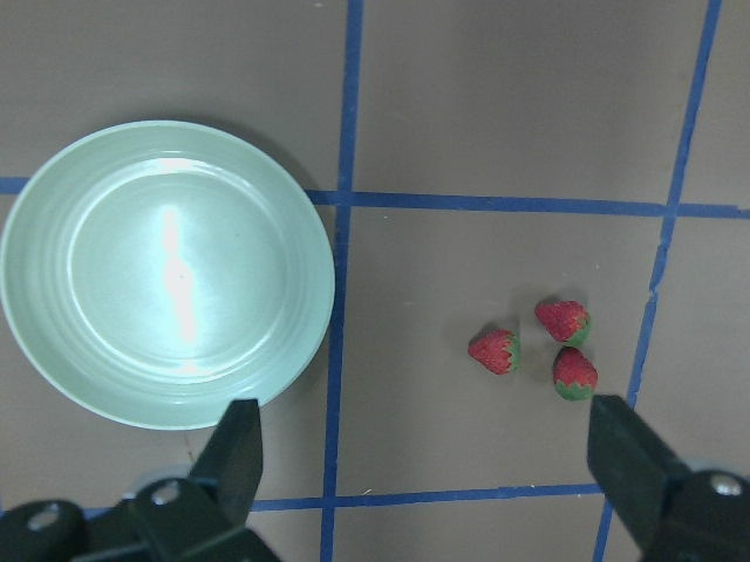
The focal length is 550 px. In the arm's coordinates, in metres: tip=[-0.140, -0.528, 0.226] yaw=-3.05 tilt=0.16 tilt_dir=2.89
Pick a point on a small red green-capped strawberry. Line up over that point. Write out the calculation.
Small red green-capped strawberry: pixel (496, 350)
Where the gripper would land: (358, 252)
Gap right in the picture ≈ 0.093 m
Gap up in the picture ≈ -0.071 m
Picture right, in the arm's axes = (cos(yaw), sin(yaw)) = (cos(-3.05), sin(-3.05)) = (-0.996, -0.091)
Picture up, in the arm's axes = (-sin(yaw), cos(yaw)) = (0.091, -0.996)
Move = gap right * picture right + gap up * picture up = 0.093 * (-0.996, -0.091) + (-0.071) * (0.091, -0.996) = (-0.099, 0.062) m
New position = tip + move = (-0.140, -0.528) + (-0.099, 0.062) = (-0.239, -0.466) m
Distance to move = sqrt((-0.099)^2 + 0.062^2) = 0.117 m
Lined up before the move (within 0.02 m)? 0.117 >= 0.02, so no
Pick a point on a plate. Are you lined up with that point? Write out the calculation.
Plate: pixel (168, 262)
Where the gripper would land: (358, 252)
Gap right in the picture ≈ -0.124 m
Gap up in the picture ≈ 0.000 m
Picture right, in the arm's axes = (cos(yaw), sin(yaw)) = (cos(-3.05), sin(-3.05)) = (-0.996, -0.091)
Picture up, in the arm's axes = (-sin(yaw), cos(yaw)) = (0.091, -0.996)
Move = gap right * picture right + gap up * picture up = -0.124 * (-0.996, -0.091) + 0.000 * (0.091, -0.996) = (0.124, 0.011) m
New position = tip + move = (-0.140, -0.528) + (0.124, 0.011) = (-0.016, -0.517) m
Distance to move = sqrt(0.124^2 + 0.011^2) = 0.124 m
Lined up (within 0.02 m)? 0.124 >= 0.02, so no
